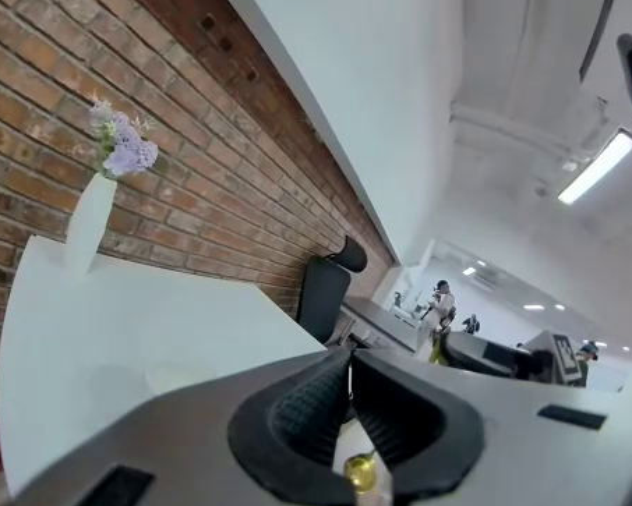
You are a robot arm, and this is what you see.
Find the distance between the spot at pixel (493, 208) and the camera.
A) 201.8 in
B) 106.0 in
B
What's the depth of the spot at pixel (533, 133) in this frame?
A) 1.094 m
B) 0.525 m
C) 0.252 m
A
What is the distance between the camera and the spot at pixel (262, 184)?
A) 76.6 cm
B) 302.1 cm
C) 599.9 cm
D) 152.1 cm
A
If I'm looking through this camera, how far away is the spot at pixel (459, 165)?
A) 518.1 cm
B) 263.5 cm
B
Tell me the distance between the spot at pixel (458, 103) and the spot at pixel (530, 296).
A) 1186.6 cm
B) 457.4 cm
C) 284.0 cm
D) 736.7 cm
B
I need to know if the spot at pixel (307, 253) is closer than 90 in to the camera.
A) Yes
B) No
A
